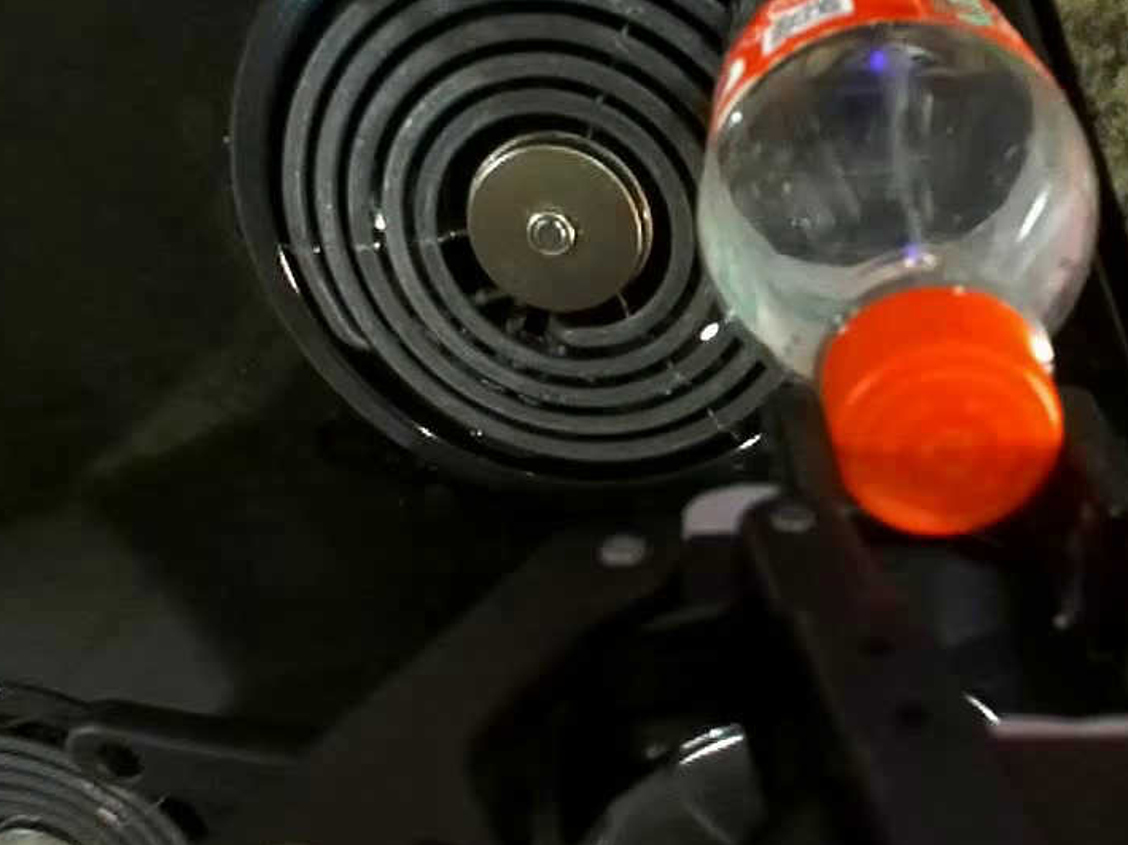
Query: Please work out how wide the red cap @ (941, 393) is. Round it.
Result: roughly 1 inch
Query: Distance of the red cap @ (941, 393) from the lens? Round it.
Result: roughly 6 inches
